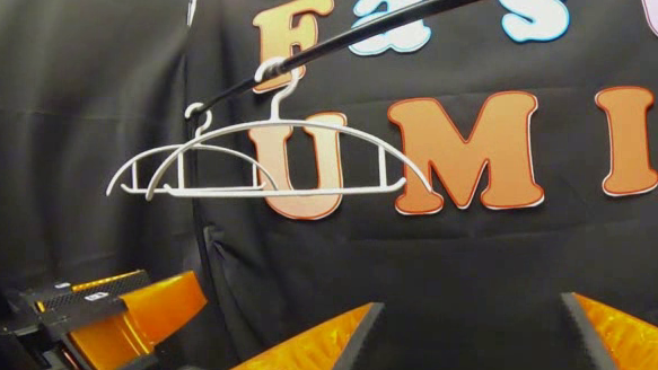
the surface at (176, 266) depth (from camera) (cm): 109
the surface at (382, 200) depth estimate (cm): 96
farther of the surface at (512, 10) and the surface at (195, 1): surface at (195, 1)
